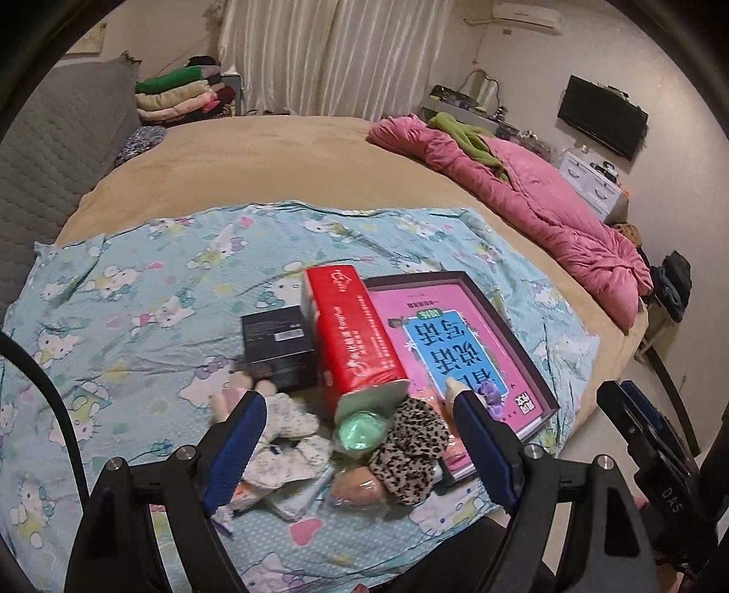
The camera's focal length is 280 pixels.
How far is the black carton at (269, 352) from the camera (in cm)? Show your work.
True size ≈ 7.6 cm
Edges: (243, 358), (314, 344)
Size in pixels = √((314 - 243)² + (358 - 344)²) = 72 px
Depth = focal length · true size / size in pixels = 280 · 7.6 / 72 = 29.6 cm
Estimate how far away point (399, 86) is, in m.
2.252
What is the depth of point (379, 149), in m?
1.032
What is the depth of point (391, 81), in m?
2.177
